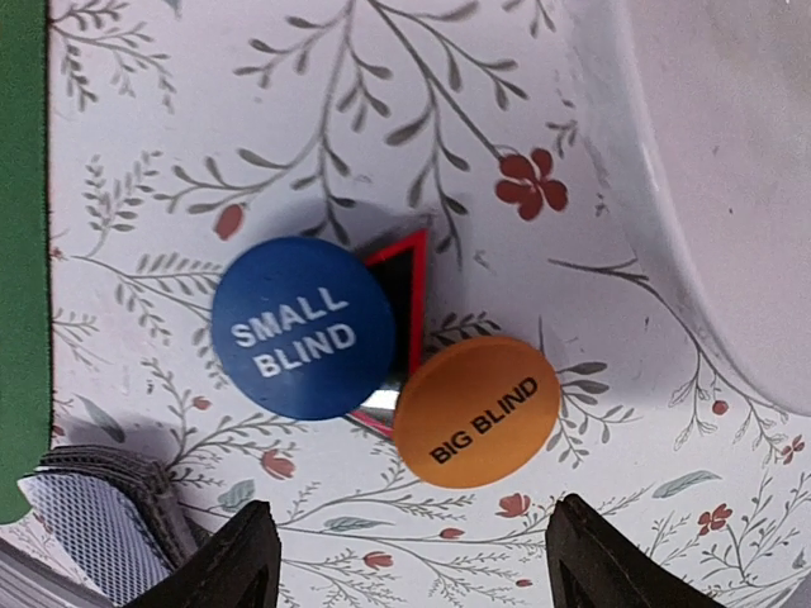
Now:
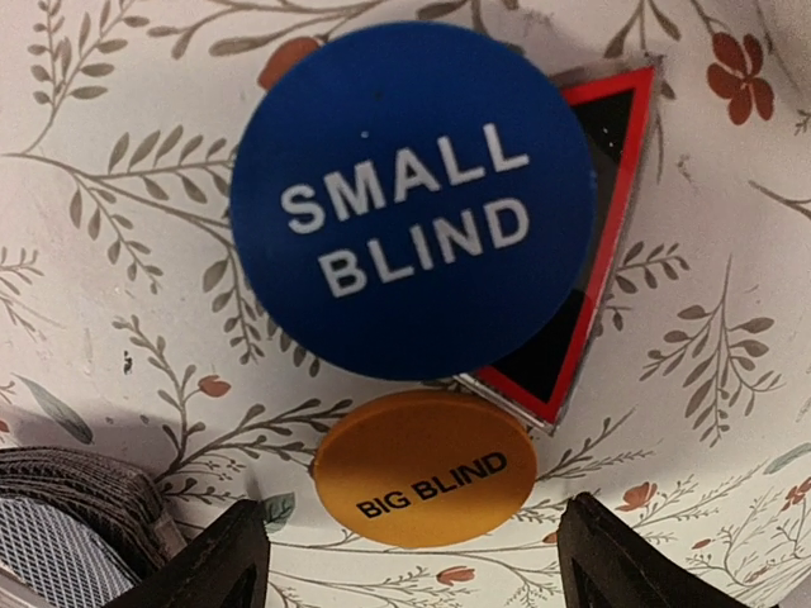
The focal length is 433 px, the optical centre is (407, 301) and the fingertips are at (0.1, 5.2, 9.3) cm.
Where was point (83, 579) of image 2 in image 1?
[108, 526]
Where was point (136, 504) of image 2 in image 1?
[149, 480]
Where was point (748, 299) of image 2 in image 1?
[569, 348]
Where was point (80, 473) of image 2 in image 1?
[114, 460]
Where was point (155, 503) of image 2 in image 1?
[163, 483]
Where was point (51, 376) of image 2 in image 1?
[100, 395]
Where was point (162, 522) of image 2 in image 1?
[167, 496]
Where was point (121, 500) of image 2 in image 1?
[139, 476]
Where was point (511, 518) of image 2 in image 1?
[406, 512]
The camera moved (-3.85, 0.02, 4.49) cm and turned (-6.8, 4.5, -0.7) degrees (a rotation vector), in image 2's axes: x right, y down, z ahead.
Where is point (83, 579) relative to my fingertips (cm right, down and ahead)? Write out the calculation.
Same point in image 1: (108, 526)
Lens distortion: too large to triangulate
Depth by eye: about 7.6 cm
Right of the camera: about -8.7 cm
Down from the camera: about 7.4 cm
Offset = (right, down, depth) - fingertips = (-8.7, 7.4, 7.6) - (0.1, 5.2, 9.3) = (-8.8, 2.2, -1.7) cm
Between the fingers? no
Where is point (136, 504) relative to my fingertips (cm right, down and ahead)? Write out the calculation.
Same point in image 1: (149, 480)
Lens distortion: too large to triangulate
Depth by eye: about 7.7 cm
Right of the camera: about -6.1 cm
Down from the camera: about 4.6 cm
Offset = (right, down, depth) - fingertips = (-6.1, 4.6, 7.7) - (0.1, 5.2, 9.3) = (-6.2, -0.6, -1.6) cm
Between the fingers? no
